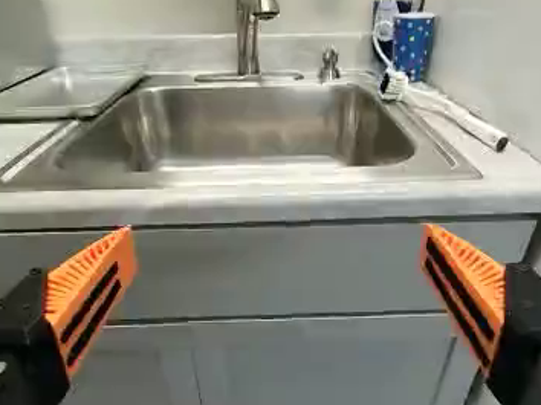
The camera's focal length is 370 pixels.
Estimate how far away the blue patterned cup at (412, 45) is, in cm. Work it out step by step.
True size ~ 8.0 cm
Edges: (393, 44), (431, 47)
Size in pixels = sqrt((431 - 393)**2 + (47 - 44)**2) = 38 px
Distance = focal length * true size / size in pixels = 370 * 8.0 / 38 = 77.9 cm
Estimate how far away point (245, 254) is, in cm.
45.3
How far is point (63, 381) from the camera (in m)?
0.122
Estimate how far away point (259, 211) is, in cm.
43.2
